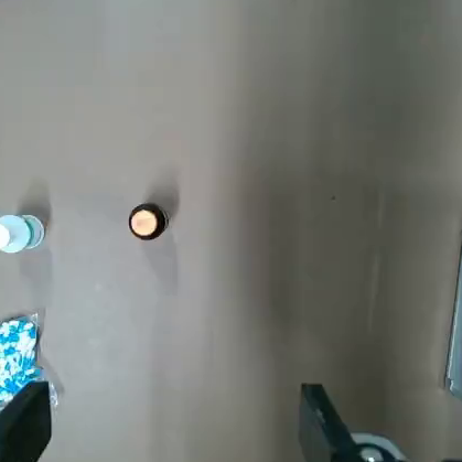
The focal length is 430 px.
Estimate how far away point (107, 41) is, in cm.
56.7
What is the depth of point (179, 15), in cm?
56.7
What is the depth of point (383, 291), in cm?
60.9
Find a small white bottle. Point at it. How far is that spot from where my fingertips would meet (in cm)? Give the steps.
Where the fingertips would meet: at (177, 390), depth ≈ 15.6 cm
Small white bottle: at (13, 234), depth ≈ 50.3 cm
Ahead = object depth - fingertip depth = 50.3 - 15.6 = 34.7 cm
Right of the fingertips ≈ -21.2 cm
Down from the fingertips ≈ -7.2 cm
Distance = √(ahead² + right² + down²) = √(34.7² + (-21.2)² + (-7.2)²) = 41.3 cm
